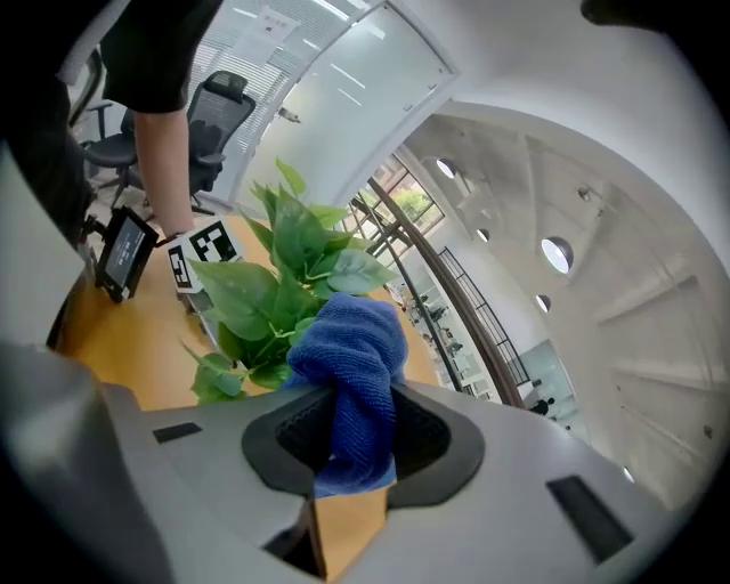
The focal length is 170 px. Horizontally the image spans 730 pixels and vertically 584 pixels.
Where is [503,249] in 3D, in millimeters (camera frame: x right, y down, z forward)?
(4887, -1576, 5078)

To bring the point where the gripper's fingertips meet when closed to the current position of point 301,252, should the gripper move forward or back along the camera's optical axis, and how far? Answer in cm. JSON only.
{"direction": "forward", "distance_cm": 6.7}

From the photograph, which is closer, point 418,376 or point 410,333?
point 418,376

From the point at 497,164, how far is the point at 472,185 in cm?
80.3

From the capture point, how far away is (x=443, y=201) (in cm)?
512.6

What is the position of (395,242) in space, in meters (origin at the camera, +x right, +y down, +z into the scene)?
(1.221, -2.155, 7.034)

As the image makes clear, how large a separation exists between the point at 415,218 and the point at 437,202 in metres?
1.092

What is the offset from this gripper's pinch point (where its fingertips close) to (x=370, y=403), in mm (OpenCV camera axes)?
(9, 6, -23)

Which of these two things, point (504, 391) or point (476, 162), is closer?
point (504, 391)

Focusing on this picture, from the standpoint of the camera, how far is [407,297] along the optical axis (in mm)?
8034

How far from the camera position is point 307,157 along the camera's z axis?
1.330 m

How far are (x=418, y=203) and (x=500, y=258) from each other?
361.7cm

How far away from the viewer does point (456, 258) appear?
6602mm

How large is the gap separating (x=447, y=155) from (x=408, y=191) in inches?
71.03

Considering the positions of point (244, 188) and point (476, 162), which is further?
point (476, 162)

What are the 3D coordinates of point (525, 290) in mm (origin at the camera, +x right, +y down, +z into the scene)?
(5200, -103, 4448)

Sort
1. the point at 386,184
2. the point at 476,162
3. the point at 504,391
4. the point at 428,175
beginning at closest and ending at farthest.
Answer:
the point at 504,391, the point at 476,162, the point at 428,175, the point at 386,184

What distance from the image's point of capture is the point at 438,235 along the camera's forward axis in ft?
21.628

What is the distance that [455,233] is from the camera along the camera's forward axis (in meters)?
6.551

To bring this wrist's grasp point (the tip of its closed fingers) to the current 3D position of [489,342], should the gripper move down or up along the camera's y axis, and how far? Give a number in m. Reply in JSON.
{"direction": "down", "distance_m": 0.167}

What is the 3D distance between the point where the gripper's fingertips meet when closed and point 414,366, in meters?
0.561

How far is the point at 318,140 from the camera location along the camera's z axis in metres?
1.229

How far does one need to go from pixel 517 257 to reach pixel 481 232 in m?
1.505

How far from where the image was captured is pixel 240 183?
1306mm

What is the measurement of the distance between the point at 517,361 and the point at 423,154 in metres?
6.676

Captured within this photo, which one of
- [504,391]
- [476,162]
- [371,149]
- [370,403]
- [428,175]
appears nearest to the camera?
[370,403]

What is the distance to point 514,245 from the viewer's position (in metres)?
4.645
